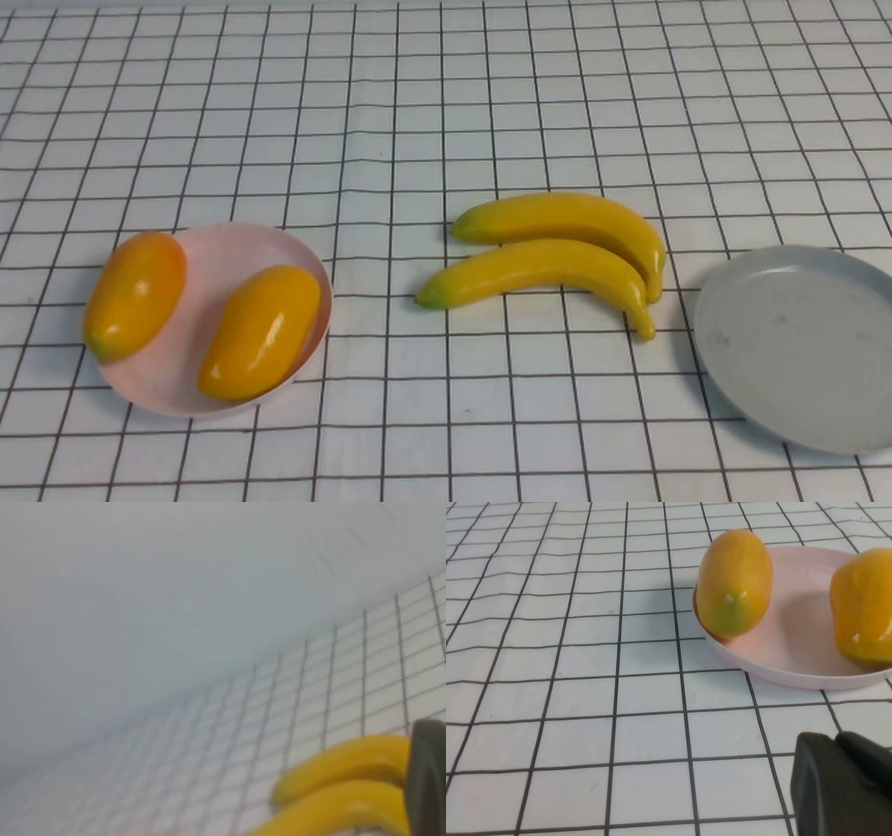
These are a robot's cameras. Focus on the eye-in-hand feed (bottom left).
Calculate the distance from the point at (x=298, y=543) to the bananas at (x=340, y=769).
36.4 centimetres
How far back from the lens is the bananas at (x=340, y=769)?
55.3 centimetres
What distance is there between the point at (x=7, y=750) and the point at (x=303, y=739)?
72.5 centimetres
Say the depth of the point at (x=7, y=750).
118.7 centimetres
Order the point at (x=298, y=543) and the point at (x=90, y=747) by distance to the camera: which is closest?
the point at (x=298, y=543)
What's the range from the camera to the point at (x=303, y=739)?
70.3 centimetres
For this image, is the point at (x=304, y=795) less than 30 centimetres away from the camera?
no
